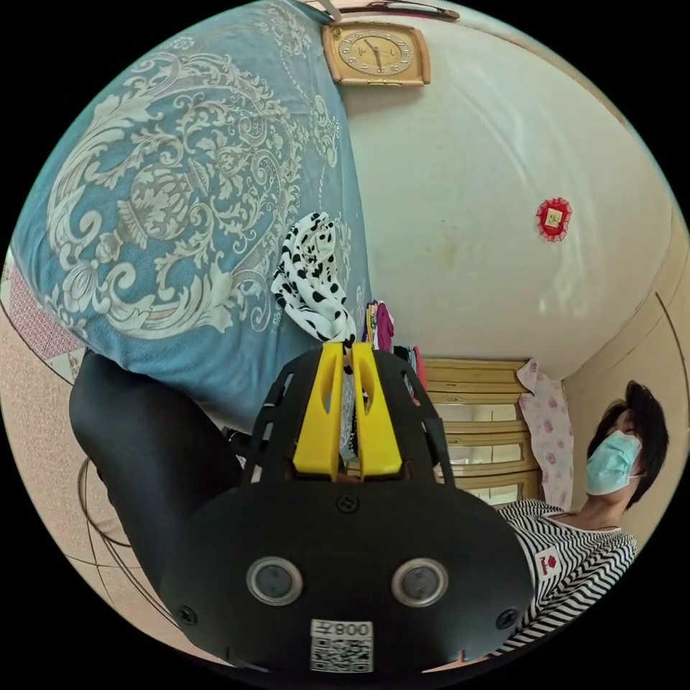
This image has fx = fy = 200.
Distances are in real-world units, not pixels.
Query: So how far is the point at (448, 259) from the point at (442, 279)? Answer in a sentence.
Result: The Euclidean distance from the point at (448, 259) to the point at (442, 279) measures 9.4 inches.
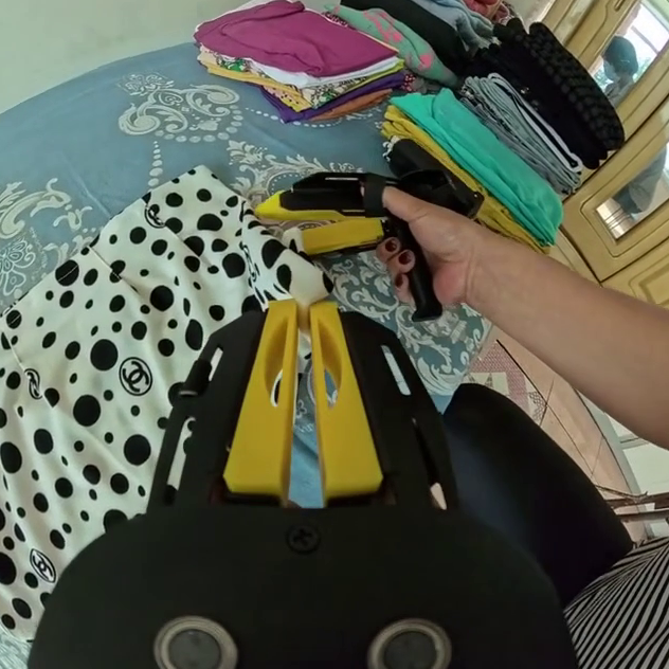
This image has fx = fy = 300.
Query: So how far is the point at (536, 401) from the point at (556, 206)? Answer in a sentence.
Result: The Euclidean distance from the point at (536, 401) to the point at (556, 206) measures 60.4 inches.
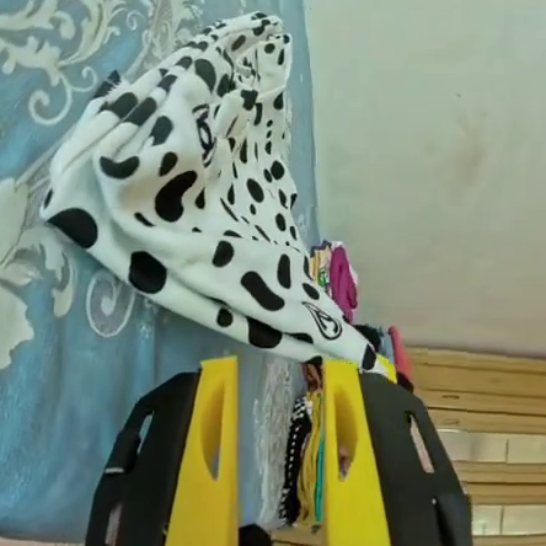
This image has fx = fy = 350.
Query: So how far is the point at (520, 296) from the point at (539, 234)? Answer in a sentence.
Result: The Euclidean distance from the point at (520, 296) to the point at (539, 234) measures 23.7 inches.
